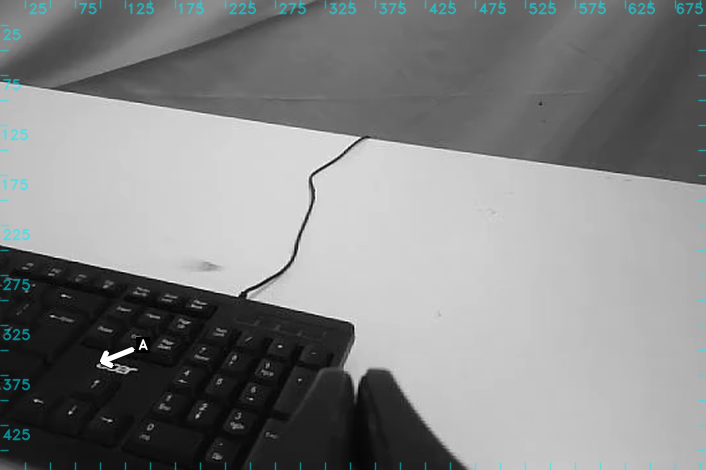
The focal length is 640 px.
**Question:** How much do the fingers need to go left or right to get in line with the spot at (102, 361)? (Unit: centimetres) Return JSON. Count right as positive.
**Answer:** {"right_cm": -13.1}

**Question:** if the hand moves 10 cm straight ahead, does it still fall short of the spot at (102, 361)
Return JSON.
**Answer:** {"result": true}

